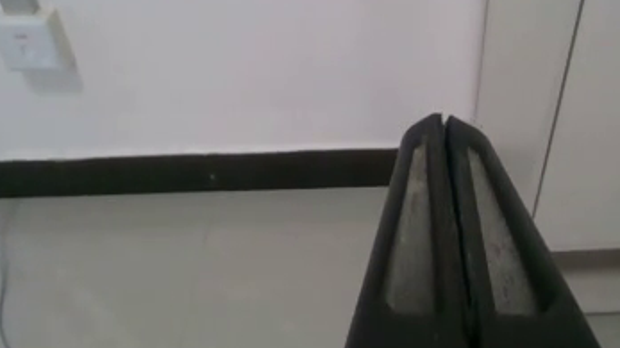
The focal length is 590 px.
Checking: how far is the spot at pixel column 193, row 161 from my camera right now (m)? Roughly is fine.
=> 0.81 m
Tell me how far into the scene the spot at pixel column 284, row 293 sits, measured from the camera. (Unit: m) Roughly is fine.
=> 0.73 m
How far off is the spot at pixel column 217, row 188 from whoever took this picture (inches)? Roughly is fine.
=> 33 in
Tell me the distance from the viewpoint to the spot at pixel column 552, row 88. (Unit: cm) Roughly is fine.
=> 46 cm
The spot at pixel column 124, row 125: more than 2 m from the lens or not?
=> no
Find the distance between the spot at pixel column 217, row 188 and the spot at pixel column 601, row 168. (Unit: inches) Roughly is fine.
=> 20 in
